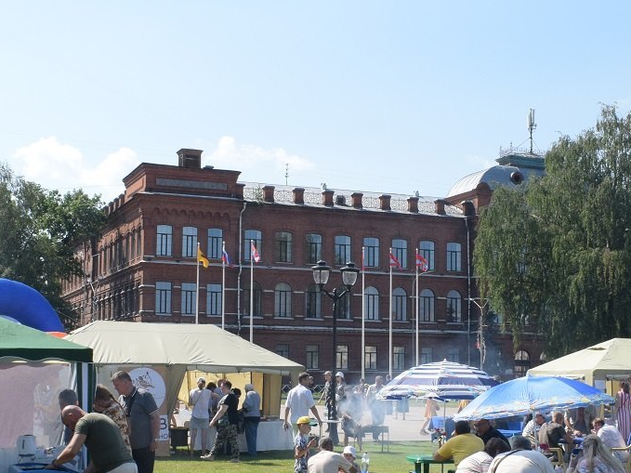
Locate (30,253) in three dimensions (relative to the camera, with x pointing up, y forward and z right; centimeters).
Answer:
(-104, 6120, -1738)

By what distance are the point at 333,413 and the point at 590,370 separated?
6042mm

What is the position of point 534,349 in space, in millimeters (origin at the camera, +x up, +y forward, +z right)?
(-7271, 64329, 14020)

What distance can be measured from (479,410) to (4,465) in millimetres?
7391

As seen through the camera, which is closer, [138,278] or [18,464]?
[18,464]

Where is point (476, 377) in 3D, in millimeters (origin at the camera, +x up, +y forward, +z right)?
(-3576, 25359, 4063)

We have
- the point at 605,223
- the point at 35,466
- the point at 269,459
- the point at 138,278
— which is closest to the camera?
the point at 35,466

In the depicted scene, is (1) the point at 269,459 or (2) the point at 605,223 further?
(2) the point at 605,223

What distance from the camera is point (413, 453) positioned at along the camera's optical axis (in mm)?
24381

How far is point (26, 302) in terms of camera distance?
1691 cm

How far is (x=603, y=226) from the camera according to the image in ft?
164

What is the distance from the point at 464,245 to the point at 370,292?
771 centimetres

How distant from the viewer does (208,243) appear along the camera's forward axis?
59815mm

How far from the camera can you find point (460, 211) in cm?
6739

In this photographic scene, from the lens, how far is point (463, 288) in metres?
66.4

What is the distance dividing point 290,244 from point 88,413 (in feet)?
170

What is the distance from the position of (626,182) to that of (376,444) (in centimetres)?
2868

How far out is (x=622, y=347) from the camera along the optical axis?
23.7 metres

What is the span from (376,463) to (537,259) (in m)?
32.6

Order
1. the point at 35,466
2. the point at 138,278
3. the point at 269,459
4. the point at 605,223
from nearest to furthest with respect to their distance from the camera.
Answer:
1. the point at 35,466
2. the point at 269,459
3. the point at 605,223
4. the point at 138,278

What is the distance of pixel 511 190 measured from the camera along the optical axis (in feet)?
178

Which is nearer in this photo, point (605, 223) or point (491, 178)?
point (605, 223)

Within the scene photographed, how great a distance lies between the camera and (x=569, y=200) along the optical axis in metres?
51.0
